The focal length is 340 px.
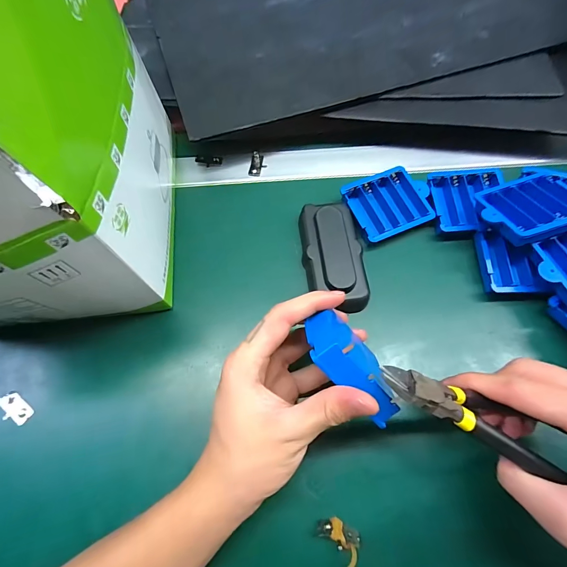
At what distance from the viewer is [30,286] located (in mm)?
198

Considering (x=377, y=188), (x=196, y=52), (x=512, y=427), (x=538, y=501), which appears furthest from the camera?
(x=196, y=52)

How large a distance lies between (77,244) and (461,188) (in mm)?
328

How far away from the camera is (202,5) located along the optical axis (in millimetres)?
398

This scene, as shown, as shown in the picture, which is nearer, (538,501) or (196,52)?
(538,501)

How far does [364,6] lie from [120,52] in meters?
0.306

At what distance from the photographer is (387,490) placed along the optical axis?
0.238 m

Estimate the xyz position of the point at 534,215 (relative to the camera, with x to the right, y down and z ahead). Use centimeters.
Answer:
(20.9, -5.7, 28.2)

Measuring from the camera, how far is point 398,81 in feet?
1.149

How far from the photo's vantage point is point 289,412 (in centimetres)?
19.3

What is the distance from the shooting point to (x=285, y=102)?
337mm

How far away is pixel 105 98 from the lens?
19.3 centimetres

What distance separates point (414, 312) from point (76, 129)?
0.895 feet

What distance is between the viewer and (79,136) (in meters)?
0.171

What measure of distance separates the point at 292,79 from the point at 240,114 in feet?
0.222

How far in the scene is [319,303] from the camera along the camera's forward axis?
0.216 meters

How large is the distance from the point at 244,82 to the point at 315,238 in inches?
7.22

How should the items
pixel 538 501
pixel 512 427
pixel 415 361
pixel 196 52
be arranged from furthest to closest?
1. pixel 196 52
2. pixel 415 361
3. pixel 512 427
4. pixel 538 501

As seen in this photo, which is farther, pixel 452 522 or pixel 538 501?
pixel 452 522

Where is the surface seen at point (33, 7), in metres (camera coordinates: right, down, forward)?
(-0.105, -0.116, 0.142)

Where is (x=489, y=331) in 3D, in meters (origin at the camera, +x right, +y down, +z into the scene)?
(0.175, 0.041, 0.288)

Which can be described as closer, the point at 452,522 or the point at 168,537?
the point at 168,537

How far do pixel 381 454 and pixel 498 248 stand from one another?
0.664 ft
